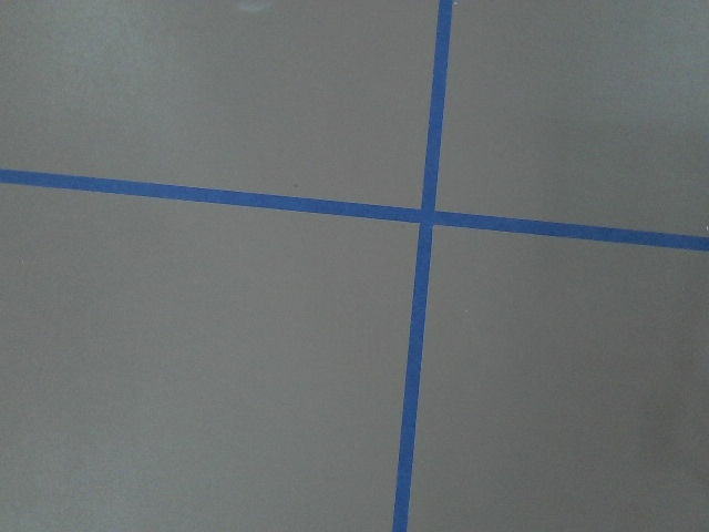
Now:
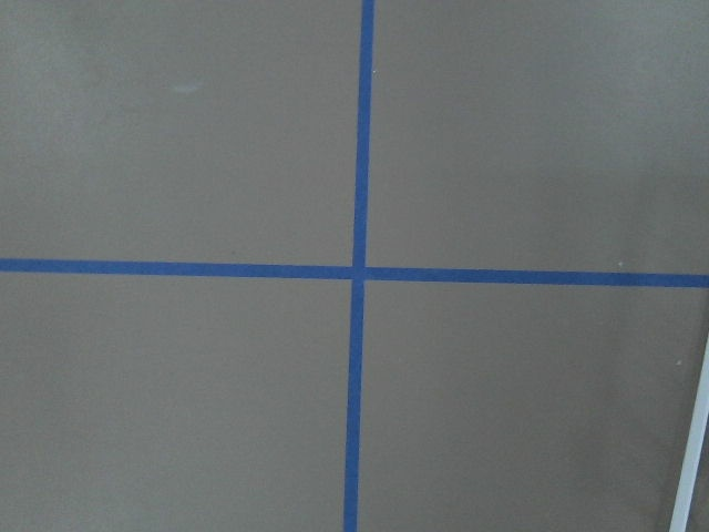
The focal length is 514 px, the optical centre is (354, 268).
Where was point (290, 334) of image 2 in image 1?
[351, 275]
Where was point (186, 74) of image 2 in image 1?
out of view
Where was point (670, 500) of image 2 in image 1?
out of view
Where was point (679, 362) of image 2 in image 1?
out of view
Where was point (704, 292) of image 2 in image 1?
out of view
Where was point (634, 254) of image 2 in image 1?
out of view
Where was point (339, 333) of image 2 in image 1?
[403, 278]
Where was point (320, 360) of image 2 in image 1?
[381, 305]
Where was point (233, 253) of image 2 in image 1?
[296, 185]
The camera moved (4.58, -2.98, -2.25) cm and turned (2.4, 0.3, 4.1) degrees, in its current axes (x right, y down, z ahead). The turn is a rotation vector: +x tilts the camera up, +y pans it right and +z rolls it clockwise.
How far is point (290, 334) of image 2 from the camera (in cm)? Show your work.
In image 1: (351, 275)
Lens distortion: small
With the camera's turn undone = (351, 275) rotated by (-2.4, -0.3, -4.1) degrees = (350, 297)
Disparity in x = 350 − 290 = 60 px
Pixels from centre = 350 − 354 = -4 px
Depth = (focal length × move right − pixels from centre × move ahead) / disparity = (514 × 4.58 − (-4) × (-2.25)) / 60 = (2354.12 − 9) / 60 = 2345.12 / 60 = 39.1 cm
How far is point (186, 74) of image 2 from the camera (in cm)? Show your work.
In image 1: out of view, so can't triangulate
Depth ≈ 41.1 cm
